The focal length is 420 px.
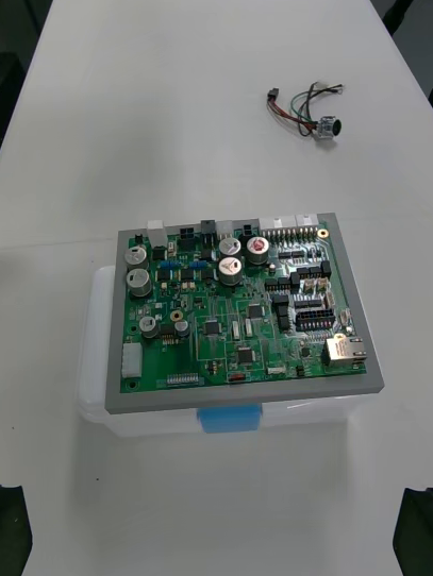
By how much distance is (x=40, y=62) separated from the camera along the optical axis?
0.844 m

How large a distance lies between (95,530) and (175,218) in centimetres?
38.1

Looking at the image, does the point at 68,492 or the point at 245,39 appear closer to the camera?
the point at 68,492

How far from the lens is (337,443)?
0.401 meters

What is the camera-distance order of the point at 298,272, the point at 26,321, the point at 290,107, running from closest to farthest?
the point at 298,272, the point at 26,321, the point at 290,107

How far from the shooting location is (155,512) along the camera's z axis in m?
0.376

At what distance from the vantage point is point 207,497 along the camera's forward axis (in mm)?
381

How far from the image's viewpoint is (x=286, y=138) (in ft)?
2.176

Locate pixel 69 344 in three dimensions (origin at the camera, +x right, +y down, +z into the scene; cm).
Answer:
(-16.7, 6.5, 47.3)

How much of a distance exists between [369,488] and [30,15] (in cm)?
280.6

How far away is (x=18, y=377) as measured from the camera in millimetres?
455

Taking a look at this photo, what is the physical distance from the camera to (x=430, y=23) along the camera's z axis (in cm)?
230.8

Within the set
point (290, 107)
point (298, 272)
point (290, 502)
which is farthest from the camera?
point (290, 107)

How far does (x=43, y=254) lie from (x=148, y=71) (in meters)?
0.451

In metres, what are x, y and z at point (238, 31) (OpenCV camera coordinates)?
(0.046, -0.530, 0.866)

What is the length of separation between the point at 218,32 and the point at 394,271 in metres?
0.658

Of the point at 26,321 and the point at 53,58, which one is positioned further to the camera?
the point at 53,58

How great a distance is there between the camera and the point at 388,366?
0.441 m

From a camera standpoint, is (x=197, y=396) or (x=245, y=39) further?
(x=245, y=39)

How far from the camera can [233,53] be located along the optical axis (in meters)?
0.817

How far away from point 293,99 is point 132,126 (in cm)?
27.8

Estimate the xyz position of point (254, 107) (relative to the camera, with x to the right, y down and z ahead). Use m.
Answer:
(0.065, -0.306, 0.713)

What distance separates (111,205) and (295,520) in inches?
17.98
